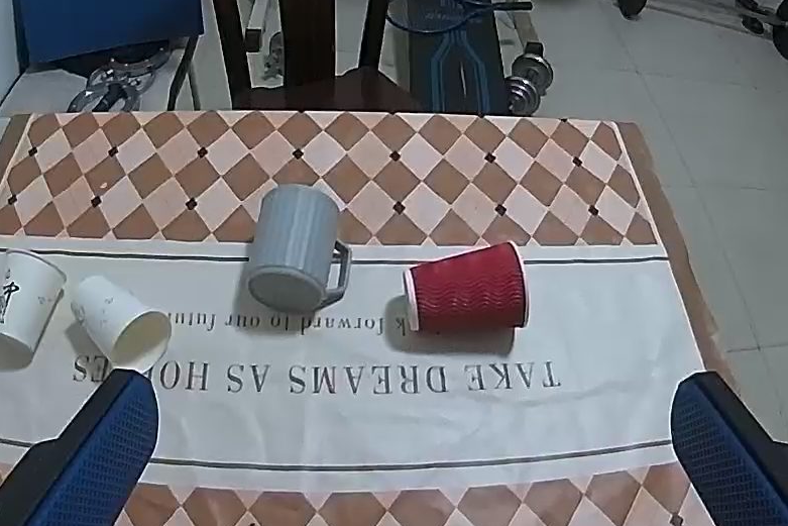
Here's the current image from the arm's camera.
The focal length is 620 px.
> Give me the longest visible dimension of the red cup at <476, 289>.
10.7 cm
> Please work out how wide the red cup at <476, 289> is.
7.3 cm
> At what distance from the camera does the red cup at <476, 289> appear?
55.7 cm
